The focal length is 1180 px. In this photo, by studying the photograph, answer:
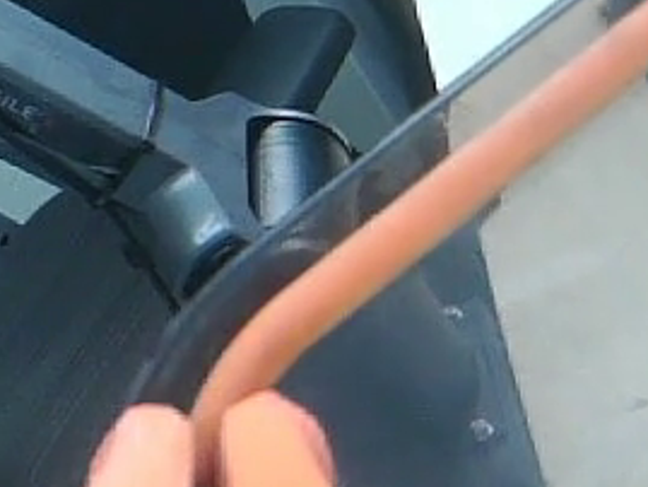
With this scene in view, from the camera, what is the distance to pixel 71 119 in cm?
46.9

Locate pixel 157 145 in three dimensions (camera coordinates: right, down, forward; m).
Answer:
(-0.068, -0.040, 0.479)

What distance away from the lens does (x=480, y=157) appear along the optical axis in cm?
12.6

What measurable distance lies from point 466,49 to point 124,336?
0.508 meters

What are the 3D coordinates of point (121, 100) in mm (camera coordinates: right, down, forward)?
(-83, -59, 480)

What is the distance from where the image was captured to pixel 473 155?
0.126 metres

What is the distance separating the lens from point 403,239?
0.123 m

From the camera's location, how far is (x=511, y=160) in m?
0.126

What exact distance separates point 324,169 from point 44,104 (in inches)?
4.81

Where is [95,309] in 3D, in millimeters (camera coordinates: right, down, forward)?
(-232, 68, 1196)

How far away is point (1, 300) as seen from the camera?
1.301m

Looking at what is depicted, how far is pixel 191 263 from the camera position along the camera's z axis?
47.5 cm

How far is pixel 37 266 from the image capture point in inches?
51.56

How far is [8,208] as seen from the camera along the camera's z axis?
1.514m
